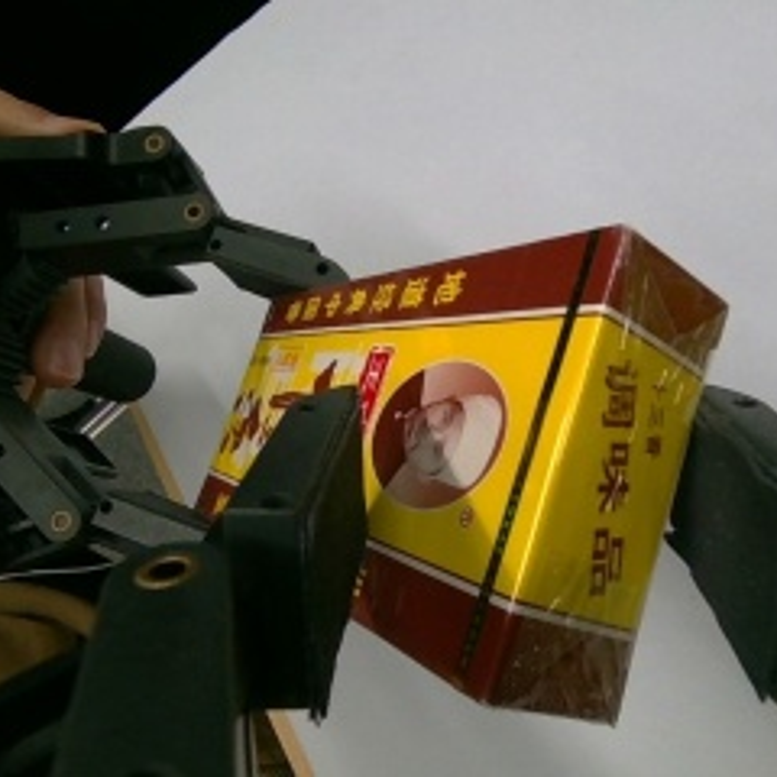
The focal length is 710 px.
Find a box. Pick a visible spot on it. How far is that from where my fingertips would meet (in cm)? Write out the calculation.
Where the fingertips would meet: pixel (517, 430), depth ≈ 11.2 cm
Box: pixel (506, 454), depth ≈ 9.7 cm
Forward = object depth - fingertip depth = 9.7 - 11.2 = -1.5 cm
Right of the fingertips ≈ -0.3 cm
Down from the fingertips ≈ 0.3 cm
Total distance = √(forward² + right² + down²) = √((-1.5)² + (-0.3)² + 0.3²) = 1.6 cm
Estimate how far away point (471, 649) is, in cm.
9.0
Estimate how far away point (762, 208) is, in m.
0.274
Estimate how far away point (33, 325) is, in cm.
18.9
